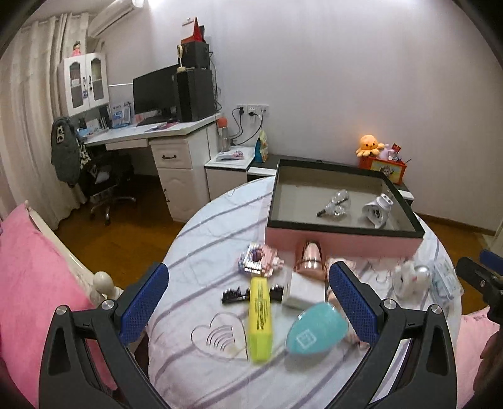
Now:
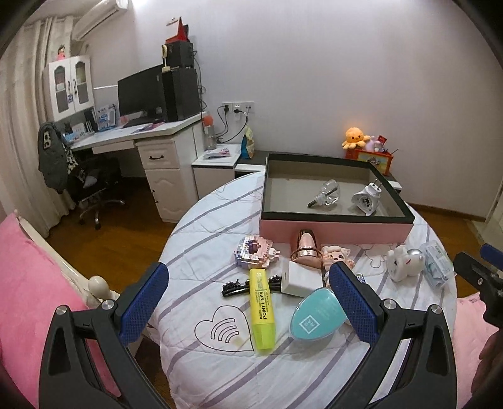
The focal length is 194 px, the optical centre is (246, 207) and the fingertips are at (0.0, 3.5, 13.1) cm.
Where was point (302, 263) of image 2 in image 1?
[306, 275]
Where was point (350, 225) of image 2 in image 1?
[358, 237]
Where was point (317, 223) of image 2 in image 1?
[324, 233]
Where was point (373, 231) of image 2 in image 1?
[381, 244]
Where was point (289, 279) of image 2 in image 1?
[291, 290]
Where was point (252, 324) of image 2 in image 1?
[249, 333]
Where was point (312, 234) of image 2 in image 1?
[318, 245]
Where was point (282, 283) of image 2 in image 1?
[284, 293]
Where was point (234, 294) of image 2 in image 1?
[234, 301]
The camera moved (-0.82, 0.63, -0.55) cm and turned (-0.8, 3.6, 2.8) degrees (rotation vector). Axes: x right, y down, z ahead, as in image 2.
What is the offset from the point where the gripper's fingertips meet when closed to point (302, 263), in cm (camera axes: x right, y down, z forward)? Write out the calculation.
Match in image 1: (306, 275)
Lens distortion: small
Corrected for the turn = (306, 275) rotated by (0.8, -3.6, -2.8) degrees = (296, 268)
Disparity in x = 296 - 302 = -6 px, too small to triangulate
Depth by eye ≈ 23.9 cm
Right of the camera ≈ 7.3 cm
Down from the camera ≈ 7.4 cm
Offset = (right, down, depth) - fingertips = (7.3, 7.4, 23.9) - (0.0, 3.5, 13.1) = (7.3, 3.9, 10.8) cm
Between the fingers? no
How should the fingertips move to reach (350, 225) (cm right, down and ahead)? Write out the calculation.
Match in image 1: (358, 237)
Lens distortion: too large to triangulate
Depth by eye ≈ 27.1 cm
Right of the camera ≈ 16.2 cm
Down from the camera ≈ 2.9 cm
Offset = (right, down, depth) - fingertips = (16.2, 2.9, 27.1) - (0.0, 3.5, 13.1) = (16.2, -0.6, 14.0) cm
Between the fingers? no
